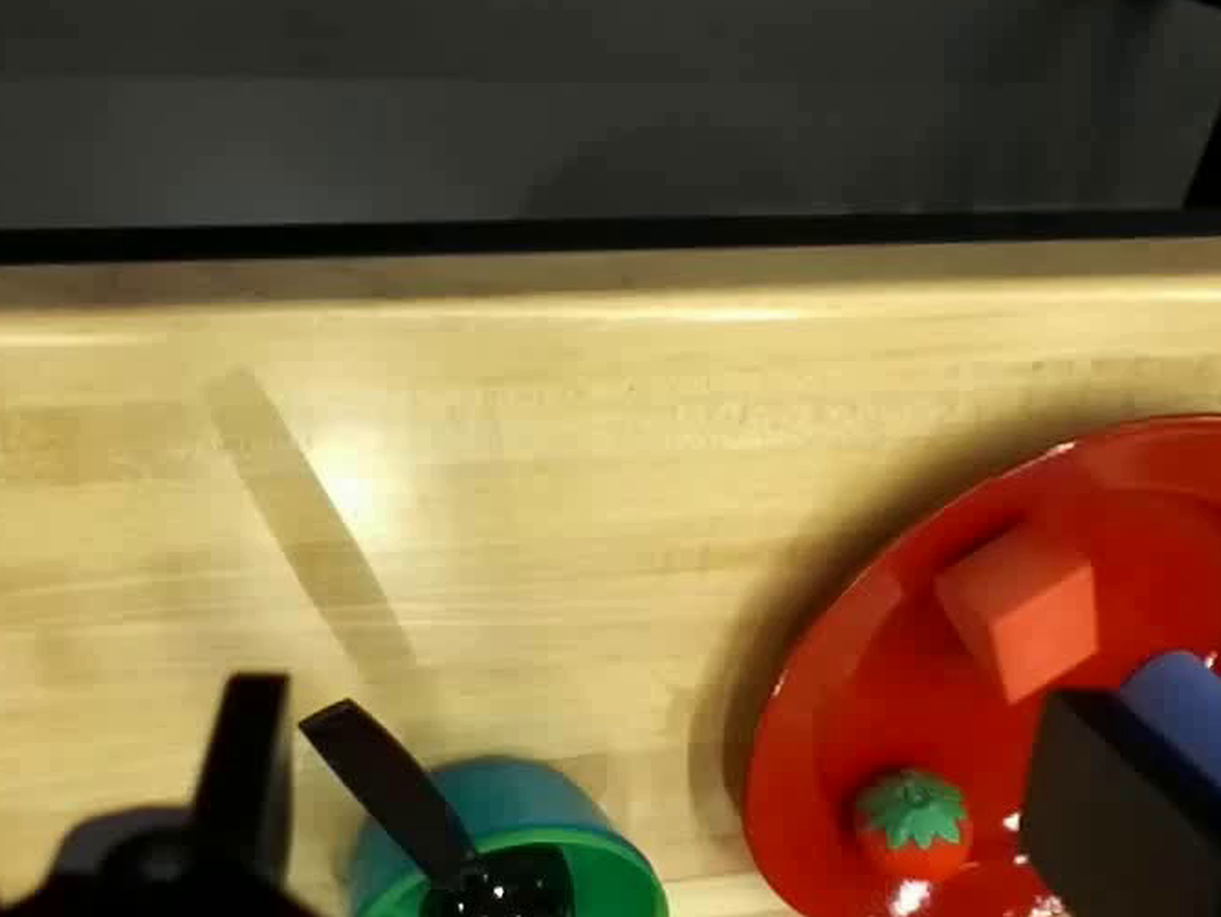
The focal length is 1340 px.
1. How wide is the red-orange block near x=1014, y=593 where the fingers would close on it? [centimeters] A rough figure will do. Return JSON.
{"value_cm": 5}
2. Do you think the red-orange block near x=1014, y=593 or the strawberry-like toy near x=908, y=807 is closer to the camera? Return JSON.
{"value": "red-orange block"}
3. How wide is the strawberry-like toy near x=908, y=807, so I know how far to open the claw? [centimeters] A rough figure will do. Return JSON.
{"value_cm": 4}
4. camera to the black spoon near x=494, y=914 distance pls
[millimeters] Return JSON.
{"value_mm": 465}
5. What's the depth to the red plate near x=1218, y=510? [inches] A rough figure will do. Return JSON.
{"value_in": 20}
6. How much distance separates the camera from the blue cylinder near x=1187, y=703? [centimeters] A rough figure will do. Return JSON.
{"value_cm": 51}
